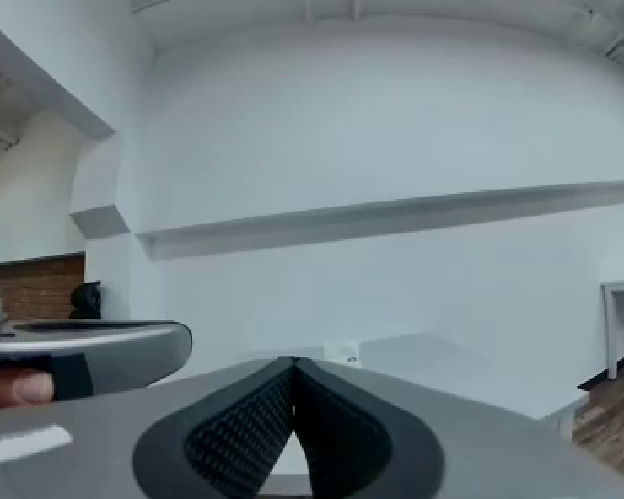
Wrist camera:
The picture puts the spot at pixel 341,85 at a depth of 1.52 meters.
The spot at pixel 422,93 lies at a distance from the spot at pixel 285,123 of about 0.96 meters.
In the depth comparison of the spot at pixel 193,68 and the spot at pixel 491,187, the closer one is the spot at pixel 491,187.
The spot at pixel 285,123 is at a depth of 1.50 meters.
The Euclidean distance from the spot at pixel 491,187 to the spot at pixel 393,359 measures 1.21 meters.
